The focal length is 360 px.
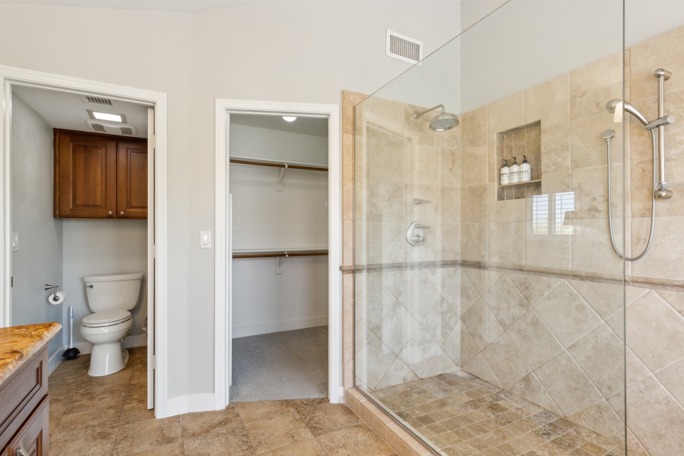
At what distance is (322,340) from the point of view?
3.66 metres

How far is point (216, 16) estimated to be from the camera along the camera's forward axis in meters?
2.23

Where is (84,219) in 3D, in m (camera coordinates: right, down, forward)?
(-2.31, -0.08, 3.32)

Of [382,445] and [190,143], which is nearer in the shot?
[382,445]

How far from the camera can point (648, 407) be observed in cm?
159

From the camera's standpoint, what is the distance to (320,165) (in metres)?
3.98

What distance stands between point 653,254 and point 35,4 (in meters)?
3.28

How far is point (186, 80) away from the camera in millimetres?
2215

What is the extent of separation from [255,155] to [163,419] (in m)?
2.49

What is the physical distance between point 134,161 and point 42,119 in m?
0.69

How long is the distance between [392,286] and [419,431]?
766mm

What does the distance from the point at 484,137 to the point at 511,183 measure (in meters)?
0.27

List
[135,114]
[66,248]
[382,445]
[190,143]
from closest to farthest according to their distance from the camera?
1. [382,445]
2. [190,143]
3. [135,114]
4. [66,248]

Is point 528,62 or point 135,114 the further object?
point 135,114

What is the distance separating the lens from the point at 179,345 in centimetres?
224

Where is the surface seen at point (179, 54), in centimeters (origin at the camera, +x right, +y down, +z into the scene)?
(-97, -105, 219)

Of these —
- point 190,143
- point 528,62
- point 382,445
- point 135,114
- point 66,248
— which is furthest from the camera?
point 66,248

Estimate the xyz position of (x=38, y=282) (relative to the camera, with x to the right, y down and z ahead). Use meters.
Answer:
(-2.26, 0.41, 2.77)

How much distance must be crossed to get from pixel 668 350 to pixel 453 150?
1.31 m

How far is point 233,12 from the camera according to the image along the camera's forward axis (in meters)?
2.25

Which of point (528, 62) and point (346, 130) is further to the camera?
point (346, 130)

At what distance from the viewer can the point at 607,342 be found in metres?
1.20

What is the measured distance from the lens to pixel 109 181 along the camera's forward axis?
3.24 meters
